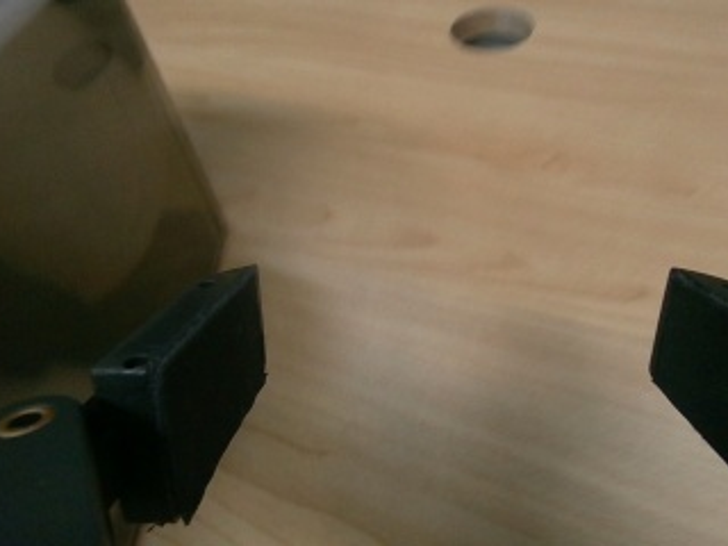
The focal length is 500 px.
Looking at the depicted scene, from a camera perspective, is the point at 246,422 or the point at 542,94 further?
the point at 542,94

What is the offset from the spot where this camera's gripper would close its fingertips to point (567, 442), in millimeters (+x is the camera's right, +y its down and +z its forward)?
(45, 47, 39)

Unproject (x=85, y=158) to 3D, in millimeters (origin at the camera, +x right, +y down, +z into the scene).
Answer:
(-80, -33, 149)

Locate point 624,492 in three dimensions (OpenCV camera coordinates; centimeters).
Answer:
(7.7, 6.5, 13.9)

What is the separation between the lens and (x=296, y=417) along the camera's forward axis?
173 mm

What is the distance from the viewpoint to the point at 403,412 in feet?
0.546

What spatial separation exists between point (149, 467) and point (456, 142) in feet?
0.678

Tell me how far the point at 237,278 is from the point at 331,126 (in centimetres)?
18.7

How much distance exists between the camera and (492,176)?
0.222 meters

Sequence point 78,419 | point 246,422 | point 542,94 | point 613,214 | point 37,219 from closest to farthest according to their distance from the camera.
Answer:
1. point 78,419
2. point 37,219
3. point 246,422
4. point 613,214
5. point 542,94

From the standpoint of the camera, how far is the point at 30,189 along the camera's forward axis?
5.23 inches

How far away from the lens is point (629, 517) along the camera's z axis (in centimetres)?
13.5

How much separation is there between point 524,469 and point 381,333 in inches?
2.69

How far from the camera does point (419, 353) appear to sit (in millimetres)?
178

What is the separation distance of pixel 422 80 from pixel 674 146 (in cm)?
13.4

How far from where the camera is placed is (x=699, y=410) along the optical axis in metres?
0.081

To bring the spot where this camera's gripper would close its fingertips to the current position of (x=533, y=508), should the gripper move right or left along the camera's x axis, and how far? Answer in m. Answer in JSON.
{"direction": "right", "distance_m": 0.031}

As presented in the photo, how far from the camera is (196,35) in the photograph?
1.134 feet

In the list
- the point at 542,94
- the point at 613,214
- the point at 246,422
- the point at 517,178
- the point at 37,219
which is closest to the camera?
the point at 37,219

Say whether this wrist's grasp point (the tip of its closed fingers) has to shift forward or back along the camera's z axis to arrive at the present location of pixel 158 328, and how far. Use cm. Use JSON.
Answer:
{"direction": "back", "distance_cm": 3.4}

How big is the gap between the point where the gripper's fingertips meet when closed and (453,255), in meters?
0.092

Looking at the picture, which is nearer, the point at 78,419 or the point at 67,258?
the point at 78,419

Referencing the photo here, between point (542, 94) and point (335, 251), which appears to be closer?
point (335, 251)

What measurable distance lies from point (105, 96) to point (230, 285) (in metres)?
0.101

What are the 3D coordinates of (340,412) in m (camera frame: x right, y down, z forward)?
(-0.008, 0.048, 0.171)

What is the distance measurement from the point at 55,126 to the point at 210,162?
4.91 inches

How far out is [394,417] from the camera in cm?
16.6
